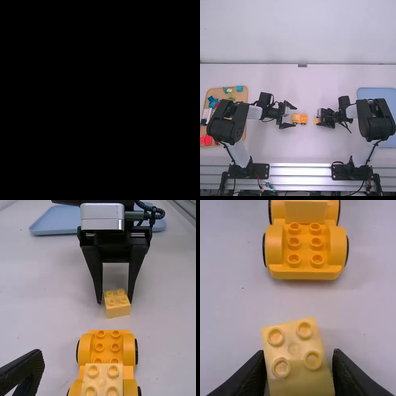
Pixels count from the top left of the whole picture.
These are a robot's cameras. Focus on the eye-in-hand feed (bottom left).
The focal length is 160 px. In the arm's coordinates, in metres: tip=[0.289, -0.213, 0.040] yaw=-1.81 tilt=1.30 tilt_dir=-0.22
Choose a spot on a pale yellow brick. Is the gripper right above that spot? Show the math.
Pale yellow brick: pixel (102, 382)
Where the gripper would land: (125, 383)
Error right in the picture ≈ -0.018 m
Error up in the picture ≈ 0.001 m
Picture right, in the arm's axes = (cos(yaw), sin(yaw)) = (cos(-1.81), sin(-1.81)) = (-0.237, -0.972)
Picture up, in the arm's axes = (-sin(yaw), cos(yaw)) = (0.972, -0.237)
Move = error right * picture right + error up * picture up = -0.018 * (-0.237, -0.972) + 0.001 * (0.972, -0.237) = (0.005, 0.017) m
Target = tip + move = (0.289, -0.213) + (0.005, 0.017) = (0.294, -0.196) m
Length of the move = sqrt(0.005^2 + 0.017^2) = 0.018 m
Lined up (within 0.02 m)? 0.018 < 0.02, so yes
